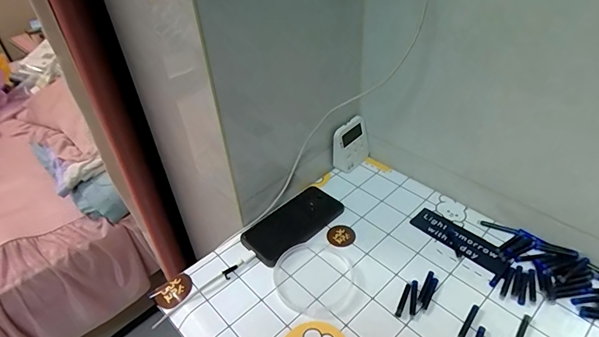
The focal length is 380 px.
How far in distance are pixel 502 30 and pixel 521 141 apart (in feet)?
0.48

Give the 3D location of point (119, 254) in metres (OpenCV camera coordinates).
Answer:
(-0.465, 0.222, 0.978)

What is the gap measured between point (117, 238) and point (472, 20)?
90.5 cm

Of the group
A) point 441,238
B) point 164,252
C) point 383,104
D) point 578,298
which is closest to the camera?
point 578,298

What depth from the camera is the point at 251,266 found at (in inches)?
20.17

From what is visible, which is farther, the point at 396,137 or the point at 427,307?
the point at 396,137

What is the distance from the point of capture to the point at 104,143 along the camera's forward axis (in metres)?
0.84

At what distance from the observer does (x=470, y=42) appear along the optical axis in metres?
0.47

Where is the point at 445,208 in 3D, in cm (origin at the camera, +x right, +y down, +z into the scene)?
(22.5, 6.1, 58.2)

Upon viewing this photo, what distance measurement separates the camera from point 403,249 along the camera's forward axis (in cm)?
52.2

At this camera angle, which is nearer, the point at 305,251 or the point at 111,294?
the point at 305,251

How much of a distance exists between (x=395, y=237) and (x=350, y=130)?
20.1 cm

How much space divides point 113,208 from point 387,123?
0.71m

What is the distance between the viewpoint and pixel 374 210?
584mm

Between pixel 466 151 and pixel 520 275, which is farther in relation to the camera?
pixel 466 151

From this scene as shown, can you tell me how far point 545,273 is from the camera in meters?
0.47

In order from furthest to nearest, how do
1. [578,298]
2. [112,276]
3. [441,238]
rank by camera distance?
[112,276] > [441,238] > [578,298]

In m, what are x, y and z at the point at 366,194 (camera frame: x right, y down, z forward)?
(0.108, 0.042, 0.613)

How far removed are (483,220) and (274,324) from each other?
13.22 inches

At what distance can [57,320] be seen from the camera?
928 millimetres

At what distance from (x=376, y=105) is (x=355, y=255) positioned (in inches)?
9.85

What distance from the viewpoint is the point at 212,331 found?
1.457 feet

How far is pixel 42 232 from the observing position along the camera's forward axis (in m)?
0.93
